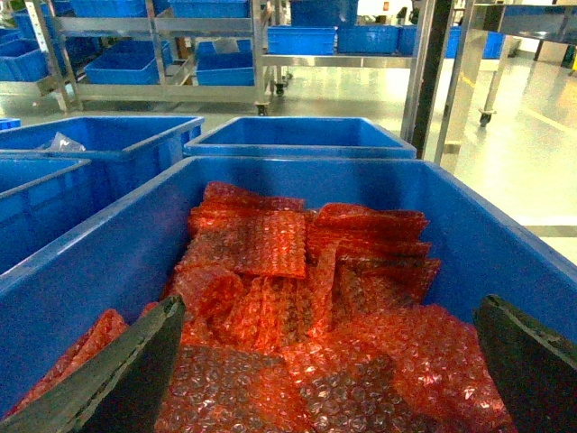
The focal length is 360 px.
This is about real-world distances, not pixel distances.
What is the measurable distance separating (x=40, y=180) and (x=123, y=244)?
0.624 feet

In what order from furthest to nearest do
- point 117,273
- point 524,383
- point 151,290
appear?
point 151,290 > point 117,273 > point 524,383

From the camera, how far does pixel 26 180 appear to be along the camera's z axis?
1.724 ft

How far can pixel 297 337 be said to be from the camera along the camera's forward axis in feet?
0.971

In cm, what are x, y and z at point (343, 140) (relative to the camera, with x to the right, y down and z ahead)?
(12.5, -21.8, 93.8)

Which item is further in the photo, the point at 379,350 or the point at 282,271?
the point at 282,271

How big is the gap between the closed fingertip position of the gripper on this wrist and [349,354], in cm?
17.6

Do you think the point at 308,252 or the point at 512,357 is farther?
the point at 308,252

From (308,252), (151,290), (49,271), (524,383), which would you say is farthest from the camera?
(308,252)

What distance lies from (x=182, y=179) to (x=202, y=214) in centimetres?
4.9

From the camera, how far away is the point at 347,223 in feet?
1.410

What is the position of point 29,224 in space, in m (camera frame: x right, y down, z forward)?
(-0.299, 0.000, 0.404)

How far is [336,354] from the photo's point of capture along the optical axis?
261mm

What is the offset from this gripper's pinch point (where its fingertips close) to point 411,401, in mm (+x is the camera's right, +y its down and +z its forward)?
(63, 87, 123)

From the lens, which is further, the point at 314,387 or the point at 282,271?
the point at 282,271

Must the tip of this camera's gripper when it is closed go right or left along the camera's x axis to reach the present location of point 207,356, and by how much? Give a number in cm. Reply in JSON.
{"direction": "left", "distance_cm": 6.9}

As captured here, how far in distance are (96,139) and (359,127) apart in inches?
27.66

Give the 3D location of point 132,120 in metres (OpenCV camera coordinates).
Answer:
(-0.427, -0.273, 0.948)

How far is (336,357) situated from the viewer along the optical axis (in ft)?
0.846

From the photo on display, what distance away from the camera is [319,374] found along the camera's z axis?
246 millimetres

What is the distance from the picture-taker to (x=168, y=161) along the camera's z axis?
28.75 inches

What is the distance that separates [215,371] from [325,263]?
0.584ft

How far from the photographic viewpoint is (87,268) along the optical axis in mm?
264

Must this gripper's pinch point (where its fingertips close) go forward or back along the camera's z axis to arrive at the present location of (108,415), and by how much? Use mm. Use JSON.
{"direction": "back", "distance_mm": 35}

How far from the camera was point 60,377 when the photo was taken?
0.221 m

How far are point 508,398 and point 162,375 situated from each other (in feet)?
0.277

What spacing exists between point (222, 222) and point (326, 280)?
6.48 inches
